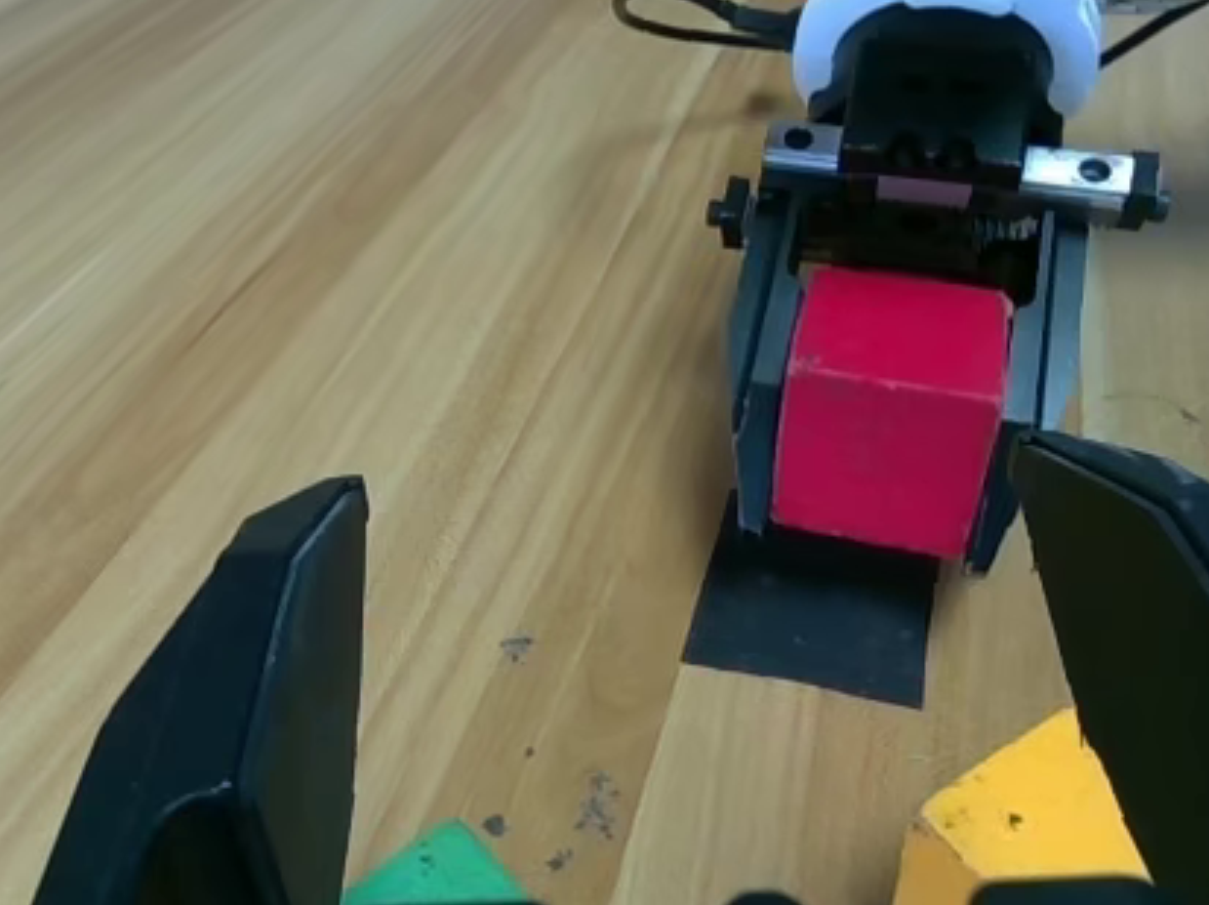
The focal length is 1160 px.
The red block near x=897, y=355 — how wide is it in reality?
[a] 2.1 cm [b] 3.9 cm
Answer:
[b] 3.9 cm
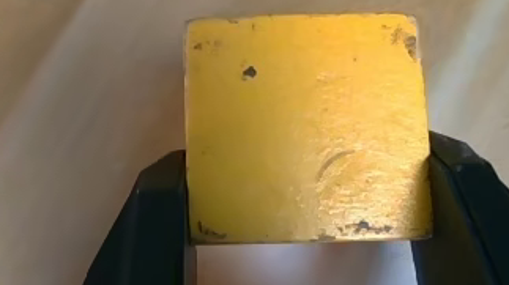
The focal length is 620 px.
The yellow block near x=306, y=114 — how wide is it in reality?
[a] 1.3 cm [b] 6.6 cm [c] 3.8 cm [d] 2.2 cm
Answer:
[c] 3.8 cm
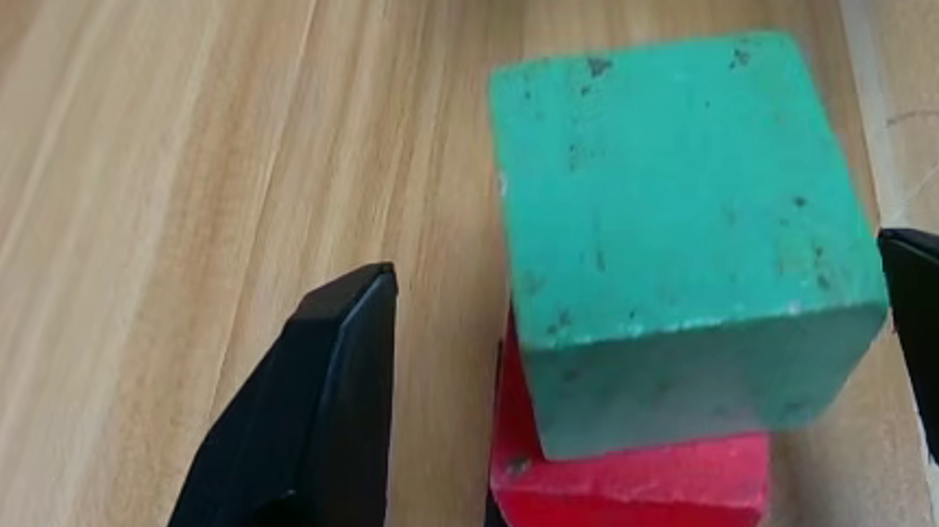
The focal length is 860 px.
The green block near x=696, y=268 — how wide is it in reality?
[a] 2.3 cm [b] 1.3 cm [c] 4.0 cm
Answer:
[c] 4.0 cm
